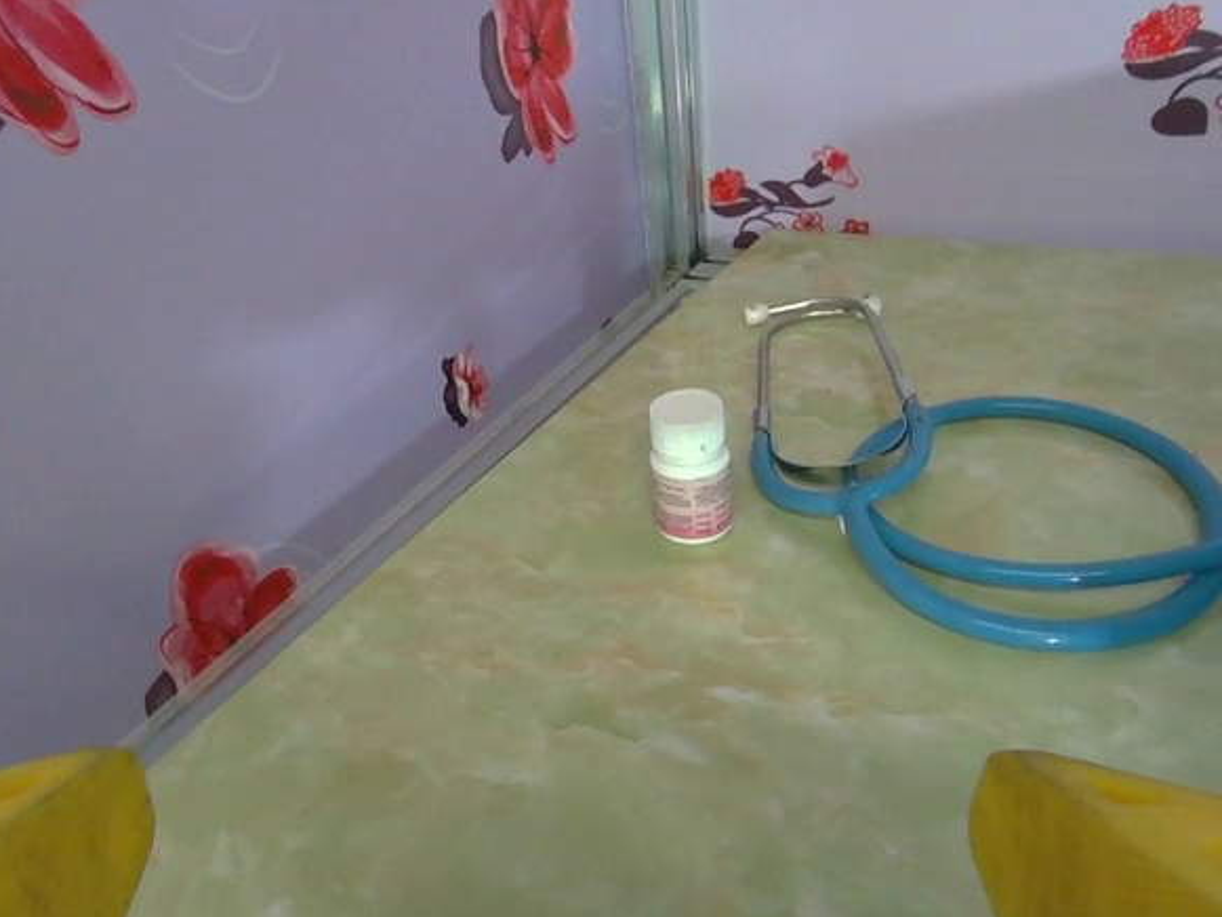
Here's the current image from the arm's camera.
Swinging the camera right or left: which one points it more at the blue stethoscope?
Right
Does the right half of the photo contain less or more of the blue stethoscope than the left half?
More
